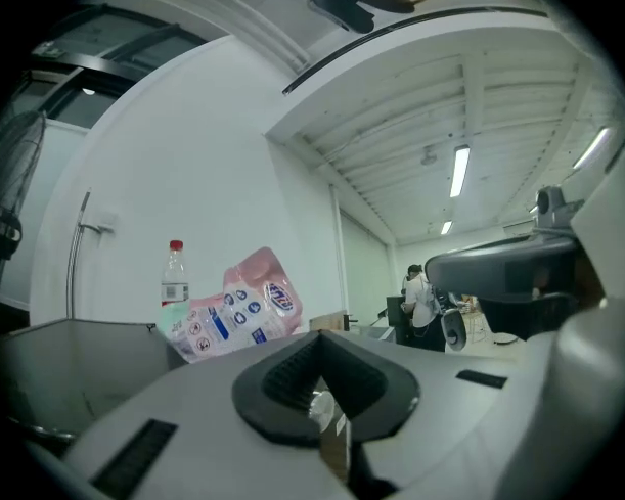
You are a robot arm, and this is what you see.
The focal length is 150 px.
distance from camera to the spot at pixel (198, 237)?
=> ~28.7 inches
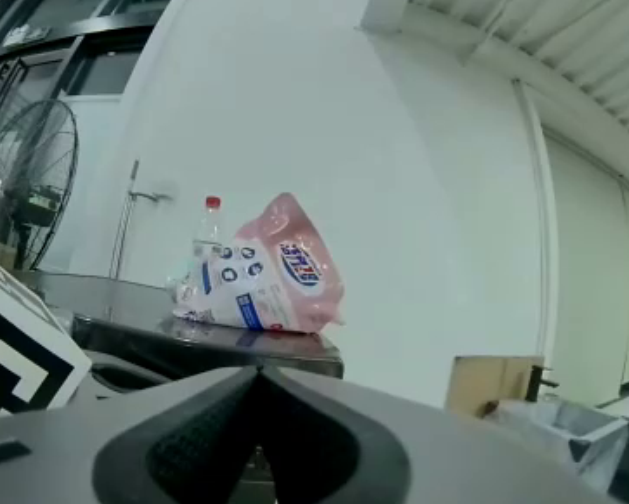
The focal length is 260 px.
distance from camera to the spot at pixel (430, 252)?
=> ~44.1 inches
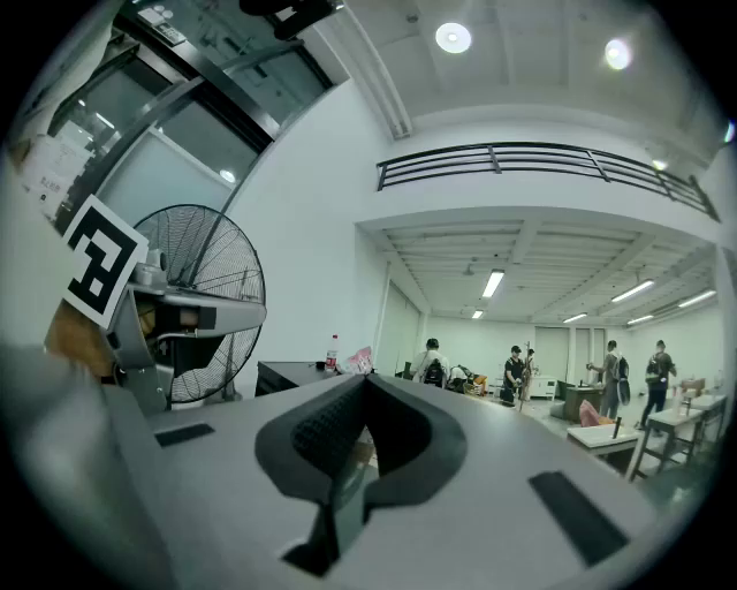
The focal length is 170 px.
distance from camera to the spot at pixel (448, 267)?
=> ~122.0 inches
